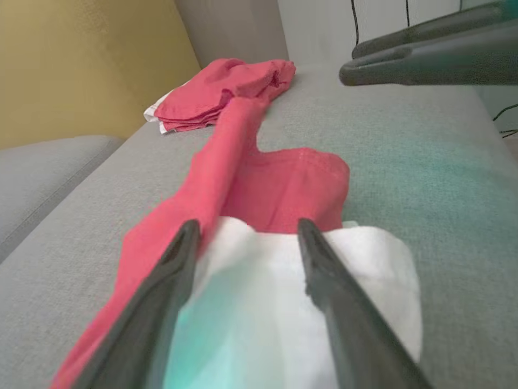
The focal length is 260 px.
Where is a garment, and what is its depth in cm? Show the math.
Position in the image: (188, 109)
Opposite edges: (146, 119), (290, 61)
Size in pixels = sqrt((290 - 146)**2 + (119 - 61)**2) = 155 px
Real size ~ 21.0 cm
Distance = focal length * real size / size in pixels = 260 * 21.0 / 155 = 35.2 cm
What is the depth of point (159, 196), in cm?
24.2
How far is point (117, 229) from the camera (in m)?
0.225
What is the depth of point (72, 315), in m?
0.171
